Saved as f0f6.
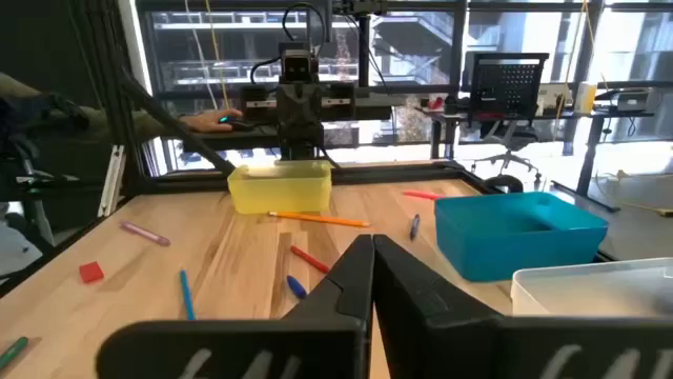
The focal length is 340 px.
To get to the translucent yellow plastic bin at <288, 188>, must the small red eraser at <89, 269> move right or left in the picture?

Right.

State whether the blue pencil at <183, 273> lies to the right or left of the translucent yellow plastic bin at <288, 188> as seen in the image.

Left.

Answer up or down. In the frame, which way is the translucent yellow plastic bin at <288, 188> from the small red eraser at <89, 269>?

Up.

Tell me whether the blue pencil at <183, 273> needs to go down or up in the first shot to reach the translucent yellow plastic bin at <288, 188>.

Up.

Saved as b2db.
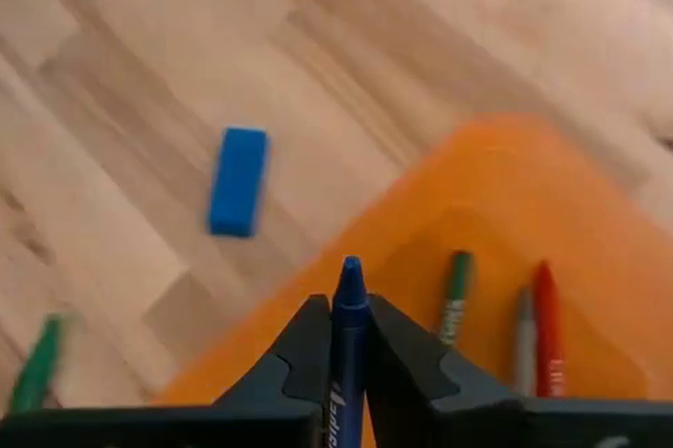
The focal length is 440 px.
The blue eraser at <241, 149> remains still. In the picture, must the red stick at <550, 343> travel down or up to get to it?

Up.

